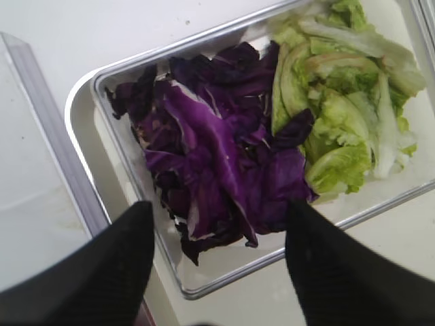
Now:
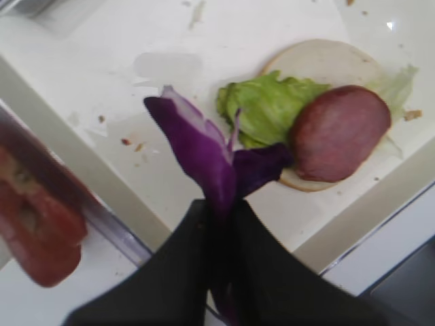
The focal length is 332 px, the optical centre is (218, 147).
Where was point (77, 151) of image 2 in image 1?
out of view
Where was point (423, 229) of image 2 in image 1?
out of view
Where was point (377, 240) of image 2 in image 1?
out of view
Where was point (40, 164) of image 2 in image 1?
out of view
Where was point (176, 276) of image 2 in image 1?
on the gripper
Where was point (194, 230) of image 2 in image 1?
on the gripper
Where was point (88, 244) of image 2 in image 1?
out of view
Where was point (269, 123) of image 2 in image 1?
out of view
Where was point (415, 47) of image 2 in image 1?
out of view
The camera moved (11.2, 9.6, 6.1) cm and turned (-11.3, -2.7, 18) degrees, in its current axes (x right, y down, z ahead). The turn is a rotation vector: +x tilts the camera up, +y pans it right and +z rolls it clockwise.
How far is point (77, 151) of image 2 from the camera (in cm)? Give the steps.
Same point in image 1: out of view, so can't triangulate
Depth ≈ 19.4 cm
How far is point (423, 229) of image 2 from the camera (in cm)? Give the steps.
Same point in image 1: out of view, so can't triangulate
Depth ≈ 25.2 cm
